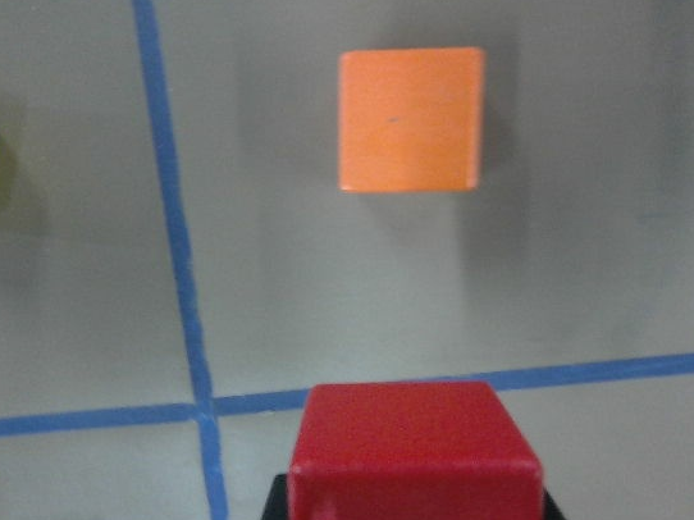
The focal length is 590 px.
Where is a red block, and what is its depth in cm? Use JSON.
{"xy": [415, 478], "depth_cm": 11.4}
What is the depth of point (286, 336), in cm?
27.9
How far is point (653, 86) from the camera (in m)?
0.248
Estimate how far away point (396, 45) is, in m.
0.252
